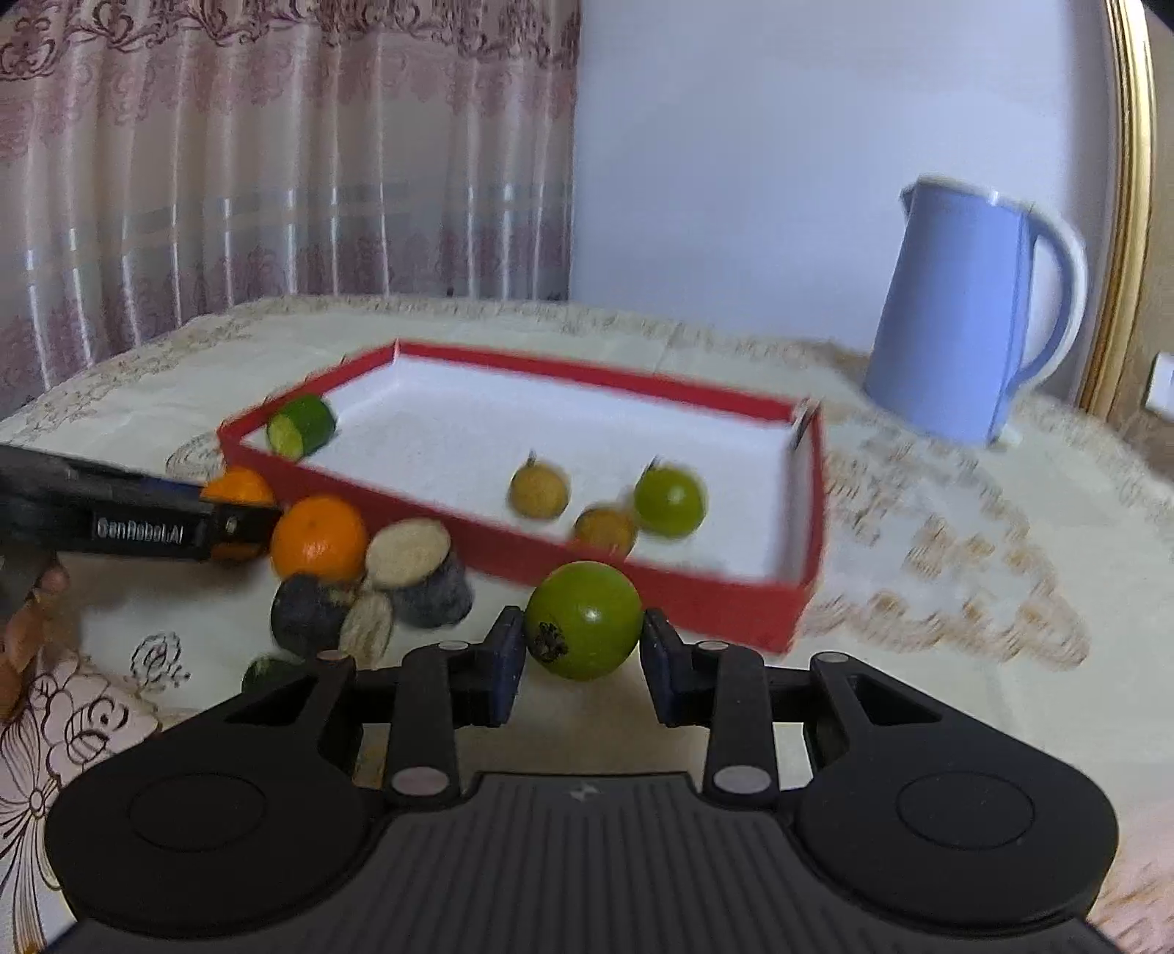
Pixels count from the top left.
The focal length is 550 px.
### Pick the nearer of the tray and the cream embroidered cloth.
The cream embroidered cloth

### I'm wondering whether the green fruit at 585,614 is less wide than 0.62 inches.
No

